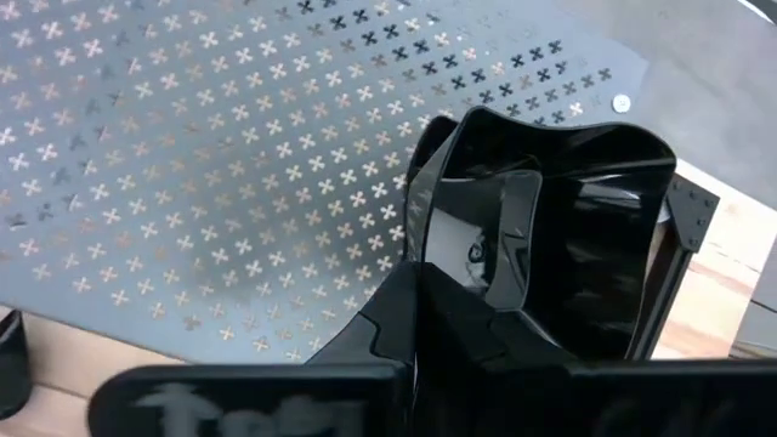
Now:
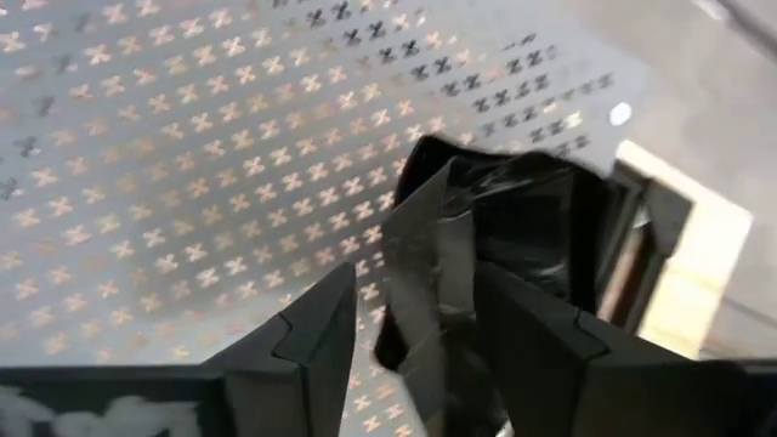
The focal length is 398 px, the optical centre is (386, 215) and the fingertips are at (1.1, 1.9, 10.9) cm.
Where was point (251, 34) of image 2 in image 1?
[283, 37]
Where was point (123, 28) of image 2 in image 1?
[178, 34]
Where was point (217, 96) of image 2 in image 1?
[254, 89]
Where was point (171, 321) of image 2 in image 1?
[222, 305]
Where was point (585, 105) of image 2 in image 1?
[587, 95]
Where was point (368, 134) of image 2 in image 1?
[383, 122]
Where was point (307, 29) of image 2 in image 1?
[330, 32]
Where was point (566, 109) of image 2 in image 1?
[568, 99]
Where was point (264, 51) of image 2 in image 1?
[293, 51]
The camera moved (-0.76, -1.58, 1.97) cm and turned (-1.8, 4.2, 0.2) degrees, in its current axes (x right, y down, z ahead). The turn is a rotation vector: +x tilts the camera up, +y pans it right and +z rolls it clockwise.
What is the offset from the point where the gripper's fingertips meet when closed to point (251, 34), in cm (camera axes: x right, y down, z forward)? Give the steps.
Match in image 1: (283, 37)
Lens distortion: small
Corrected for the turn = (283, 37) rotated by (1.8, -4.2, -0.2) degrees = (249, 18)
Shift in y = 18 - 34 = -16 px
Pixels from centre = 18 - 215 = -197 px
Depth = (focal length * move down - pixels from centre * move ahead) / shift = (398 * (-1.58) - (-197) * 1.97) / (-16) = (-628.84 - (-388.09)) / (-16) = -240.75 / (-16) = 15.0 cm
Right of the camera = (x - centre x) * depth / focal length = (251 - 386) * 15.0 / 398 = -5.1 cm
Down from the camera = (y - centre y) * depth / focal length = (34 - 215) * 15.0 / 398 = -6.8 cm
Offset = (right, down, depth) - fingertips = (-5.1, -6.8, 15.0) - (1.1, 1.9, 10.9) = (-6.2, -8.7, 4.1) cm
Is that point where the fingertips would close? no
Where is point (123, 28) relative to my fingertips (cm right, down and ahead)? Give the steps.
Match in image 1: (178, 34)
Lens distortion: small
Corrected for the turn = (178, 34) rotated by (1.8, -4.2, -0.2) degrees = (135, 11)
Shift in y = 11 - 28 = -17 px
Pixels from centre = 11 - 215 = -204 px
Depth = (focal length * move down - pixels from centre * move ahead) / shift = (398 * (-1.58) - (-204) * 1.97) / (-17) = (-628.84 - (-401.88)) / (-17) = -226.96 / (-17) = 13.4 cm
Right of the camera ~ -9.0 cm
Down from the camera ~ -6.4 cm
Offset = (right, down, depth) - fingertips = (-9.0, -6.4, 13.4) - (1.1, 1.9, 10.9) = (-10.1, -8.3, 2.5) cm
Is that point where the fingertips would close? no
